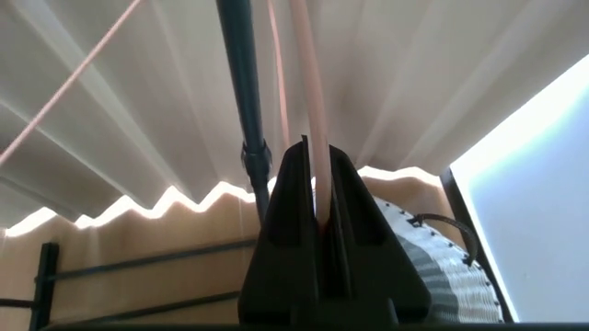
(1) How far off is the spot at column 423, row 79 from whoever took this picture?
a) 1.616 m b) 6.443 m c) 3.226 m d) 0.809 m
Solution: d
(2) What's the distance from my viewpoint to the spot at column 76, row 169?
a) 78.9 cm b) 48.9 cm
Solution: a
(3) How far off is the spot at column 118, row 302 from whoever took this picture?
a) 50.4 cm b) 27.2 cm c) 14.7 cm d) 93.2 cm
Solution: d
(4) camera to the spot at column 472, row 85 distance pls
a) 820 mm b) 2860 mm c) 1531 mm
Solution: a
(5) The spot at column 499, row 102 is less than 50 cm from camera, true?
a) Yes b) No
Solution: b
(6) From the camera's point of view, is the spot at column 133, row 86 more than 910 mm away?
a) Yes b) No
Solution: b
